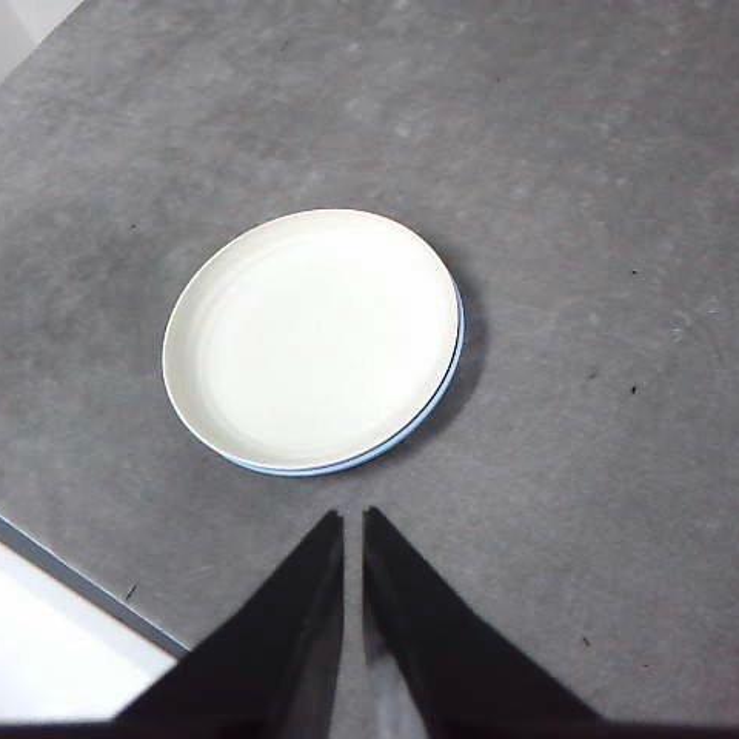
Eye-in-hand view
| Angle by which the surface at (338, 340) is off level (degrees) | 1 |
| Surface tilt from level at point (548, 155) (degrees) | 0 |
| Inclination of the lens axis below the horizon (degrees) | 56 |
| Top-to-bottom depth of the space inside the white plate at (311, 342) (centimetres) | 2 |
